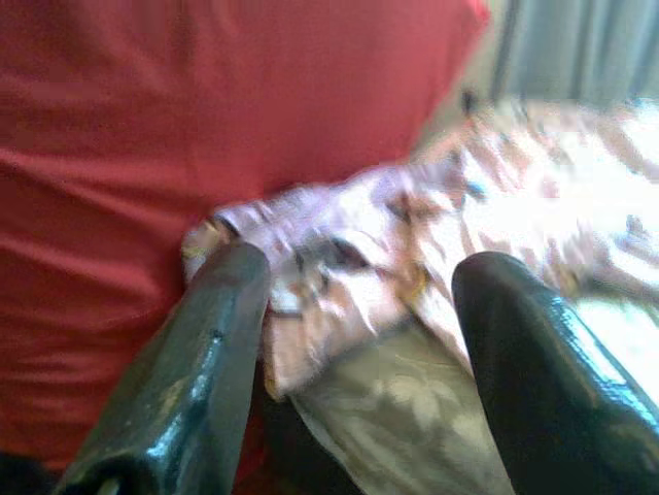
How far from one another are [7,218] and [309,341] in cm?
33.7

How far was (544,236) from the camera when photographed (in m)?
0.629

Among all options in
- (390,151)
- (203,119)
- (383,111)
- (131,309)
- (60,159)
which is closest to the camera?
(60,159)

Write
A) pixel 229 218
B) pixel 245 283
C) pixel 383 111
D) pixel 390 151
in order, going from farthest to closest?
pixel 390 151
pixel 383 111
pixel 229 218
pixel 245 283

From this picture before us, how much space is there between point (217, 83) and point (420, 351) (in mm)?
404

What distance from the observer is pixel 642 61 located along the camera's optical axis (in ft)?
4.475

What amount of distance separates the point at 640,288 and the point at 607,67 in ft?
3.835

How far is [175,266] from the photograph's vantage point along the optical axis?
58.1cm

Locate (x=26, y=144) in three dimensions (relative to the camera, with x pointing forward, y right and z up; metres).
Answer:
(0.361, -0.268, 0.089)

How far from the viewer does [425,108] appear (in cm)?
89.7

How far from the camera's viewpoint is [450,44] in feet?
2.634

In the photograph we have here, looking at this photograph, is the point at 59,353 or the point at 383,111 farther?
the point at 383,111

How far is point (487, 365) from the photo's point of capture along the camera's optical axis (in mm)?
86

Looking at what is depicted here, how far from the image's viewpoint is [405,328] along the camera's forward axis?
1.820ft

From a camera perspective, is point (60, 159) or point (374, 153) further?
point (374, 153)

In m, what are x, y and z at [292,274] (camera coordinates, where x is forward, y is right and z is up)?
(0.587, -0.056, -0.040)

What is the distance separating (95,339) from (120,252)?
127 millimetres

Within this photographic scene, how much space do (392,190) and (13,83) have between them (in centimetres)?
59.8

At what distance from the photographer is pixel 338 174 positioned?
32.06 inches

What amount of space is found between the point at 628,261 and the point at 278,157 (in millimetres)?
553

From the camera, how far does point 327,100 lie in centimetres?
63.8

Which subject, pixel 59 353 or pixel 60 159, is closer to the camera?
pixel 60 159

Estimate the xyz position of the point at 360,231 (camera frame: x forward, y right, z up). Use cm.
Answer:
(62.9, 4.2, 2.3)
